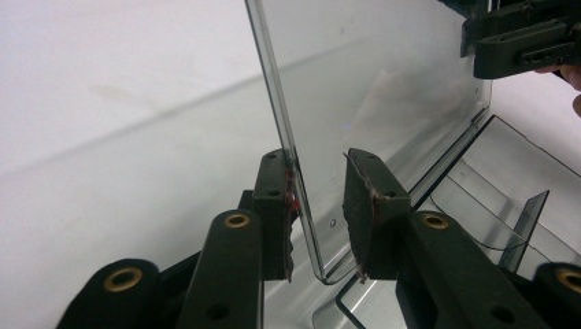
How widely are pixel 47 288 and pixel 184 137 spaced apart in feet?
0.324

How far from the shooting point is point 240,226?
70mm

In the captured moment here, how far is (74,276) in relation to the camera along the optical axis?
0.129 metres

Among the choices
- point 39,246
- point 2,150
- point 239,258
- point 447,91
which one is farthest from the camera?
point 447,91

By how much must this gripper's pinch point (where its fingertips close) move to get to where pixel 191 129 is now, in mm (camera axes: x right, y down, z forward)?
(-73, -30, 77)

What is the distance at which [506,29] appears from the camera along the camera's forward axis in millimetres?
185

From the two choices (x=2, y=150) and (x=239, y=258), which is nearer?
(x=239, y=258)

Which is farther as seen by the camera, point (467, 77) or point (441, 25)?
point (467, 77)

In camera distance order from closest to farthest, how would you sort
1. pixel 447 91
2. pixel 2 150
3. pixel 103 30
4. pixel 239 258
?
pixel 239 258
pixel 2 150
pixel 447 91
pixel 103 30

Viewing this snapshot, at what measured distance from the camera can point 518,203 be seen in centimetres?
22.2

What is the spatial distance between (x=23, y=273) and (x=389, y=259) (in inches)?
5.86

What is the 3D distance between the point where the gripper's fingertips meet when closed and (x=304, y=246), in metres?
0.062

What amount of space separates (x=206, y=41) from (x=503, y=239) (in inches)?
10.48

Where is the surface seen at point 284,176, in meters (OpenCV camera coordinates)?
(-0.002, 0.003, 0.087)

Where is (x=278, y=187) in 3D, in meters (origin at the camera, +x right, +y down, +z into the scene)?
(-0.003, 0.006, 0.080)

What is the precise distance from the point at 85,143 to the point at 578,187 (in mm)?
376

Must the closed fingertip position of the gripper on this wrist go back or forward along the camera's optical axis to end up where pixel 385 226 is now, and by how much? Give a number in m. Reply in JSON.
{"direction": "back", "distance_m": 0.037}

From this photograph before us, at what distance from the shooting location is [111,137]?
0.173m

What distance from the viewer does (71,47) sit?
0.207m

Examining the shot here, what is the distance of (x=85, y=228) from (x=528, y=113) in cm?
39.4

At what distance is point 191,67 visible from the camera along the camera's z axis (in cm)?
22.4

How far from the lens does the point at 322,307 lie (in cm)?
14.5

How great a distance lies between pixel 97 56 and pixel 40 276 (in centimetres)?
15.1

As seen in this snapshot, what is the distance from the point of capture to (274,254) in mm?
79

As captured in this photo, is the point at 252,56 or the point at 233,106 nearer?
the point at 233,106

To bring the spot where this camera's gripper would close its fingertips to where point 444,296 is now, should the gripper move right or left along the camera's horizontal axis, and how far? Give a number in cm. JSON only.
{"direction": "right", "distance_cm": 1.8}

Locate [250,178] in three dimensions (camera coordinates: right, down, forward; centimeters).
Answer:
(-2.4, 0.8, 18.0)
